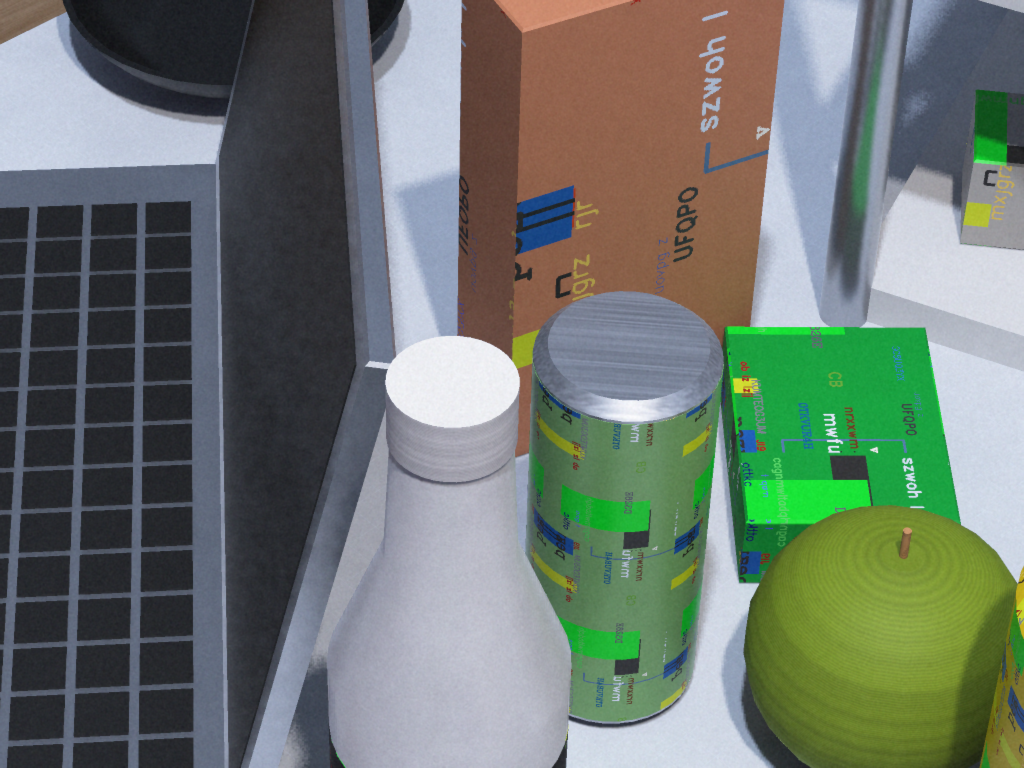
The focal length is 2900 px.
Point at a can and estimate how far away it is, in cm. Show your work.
Pixel: (623, 493)
Edges: (527, 498), (708, 516)
Apparent span = sqrt((708 - 527)^2 + (516 - 498)^2) = 182 px
Actual span ≈ 5.2 cm
Distance from the camera = focal length * actual span / apparent span = 2900 * 5.2 / 182 = 82.9 cm
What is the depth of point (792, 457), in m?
0.923
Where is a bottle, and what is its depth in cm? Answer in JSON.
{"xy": [450, 587], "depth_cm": 67.2}
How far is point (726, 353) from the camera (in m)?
0.962
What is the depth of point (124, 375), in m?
0.966
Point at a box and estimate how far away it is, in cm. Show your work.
Pixel: (827, 430)
Edges: (726, 456), (944, 434)
Apparent span = sqrt((944 - 726)^2 + (456 - 434)^2) = 219 px
Actual span ≈ 7.0 cm
Distance from the camera = focal length * actual span / apparent span = 2900 * 7.0 / 219 = 92.7 cm
